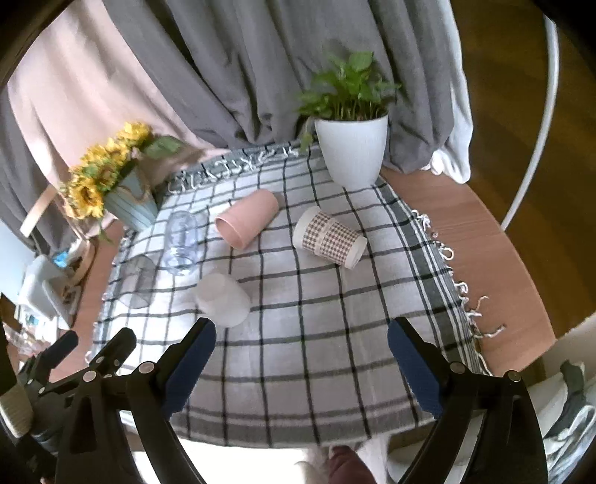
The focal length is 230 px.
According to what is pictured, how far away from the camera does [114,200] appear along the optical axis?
0.397 metres

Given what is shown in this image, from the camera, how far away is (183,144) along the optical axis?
1.546 feet

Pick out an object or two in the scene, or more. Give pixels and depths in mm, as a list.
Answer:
- checked cloth (316, 353): 274 mm
- sunflower pot (128, 206): 437 mm
- potted plant (352, 148): 364 mm

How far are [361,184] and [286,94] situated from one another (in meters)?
0.258

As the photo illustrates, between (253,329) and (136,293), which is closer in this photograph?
(253,329)

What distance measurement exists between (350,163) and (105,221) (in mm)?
835

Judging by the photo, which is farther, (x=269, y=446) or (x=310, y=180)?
(x=310, y=180)

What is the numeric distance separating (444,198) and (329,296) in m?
0.327

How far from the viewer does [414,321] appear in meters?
0.272

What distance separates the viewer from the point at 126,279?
415mm

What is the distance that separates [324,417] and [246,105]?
2.009 feet

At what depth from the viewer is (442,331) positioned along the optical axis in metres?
0.253

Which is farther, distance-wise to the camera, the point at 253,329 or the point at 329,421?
the point at 253,329

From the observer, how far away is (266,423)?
0.225 metres

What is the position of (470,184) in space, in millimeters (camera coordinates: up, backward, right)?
(164, -404, 389)

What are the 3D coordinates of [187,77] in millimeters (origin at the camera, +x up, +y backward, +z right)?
(383, -334, -245)

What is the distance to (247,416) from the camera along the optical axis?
0.233 meters

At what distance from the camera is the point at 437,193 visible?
1.358ft
